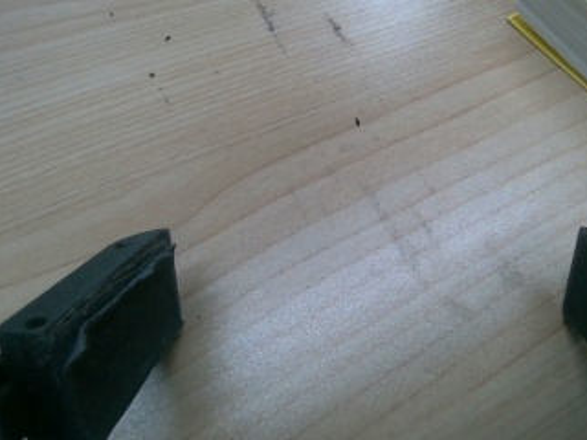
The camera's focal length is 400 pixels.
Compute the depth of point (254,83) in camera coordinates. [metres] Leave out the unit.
0.133
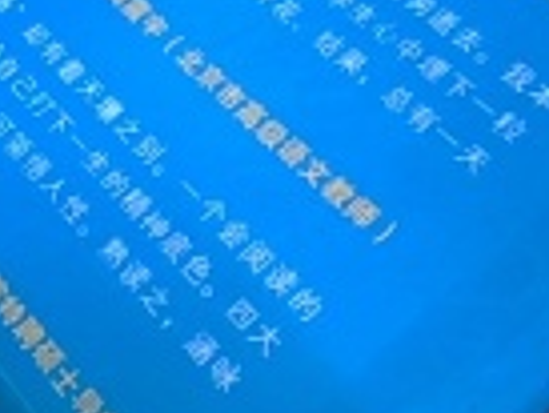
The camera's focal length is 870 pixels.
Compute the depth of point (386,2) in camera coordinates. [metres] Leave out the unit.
0.115
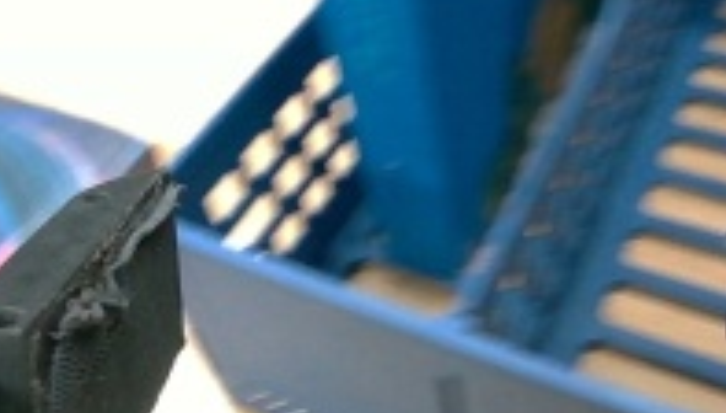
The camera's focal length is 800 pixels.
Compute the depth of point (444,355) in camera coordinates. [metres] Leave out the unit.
0.155
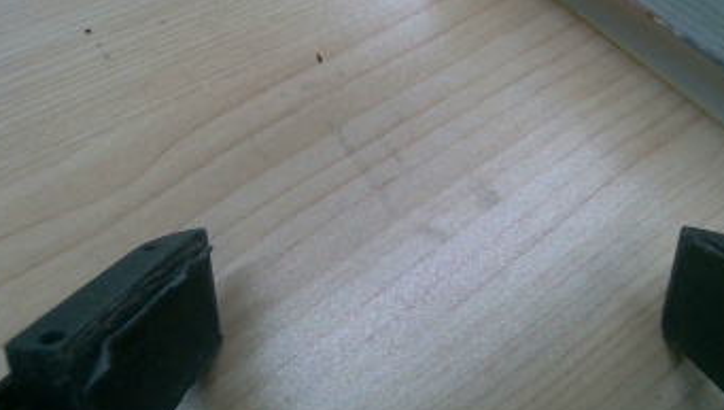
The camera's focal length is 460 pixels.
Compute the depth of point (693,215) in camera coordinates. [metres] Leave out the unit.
0.103
